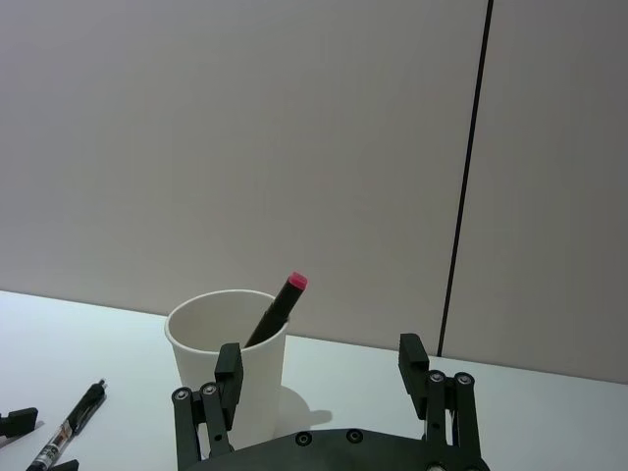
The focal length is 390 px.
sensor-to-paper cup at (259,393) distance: 26.3 cm
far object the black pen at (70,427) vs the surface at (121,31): The surface at (121,31)
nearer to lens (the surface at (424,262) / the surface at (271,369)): The surface at (271,369)
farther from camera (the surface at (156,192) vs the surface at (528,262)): The surface at (156,192)
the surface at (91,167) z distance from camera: 44.0 cm
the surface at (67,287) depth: 52.6 cm
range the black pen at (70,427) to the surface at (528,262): 42.4 cm
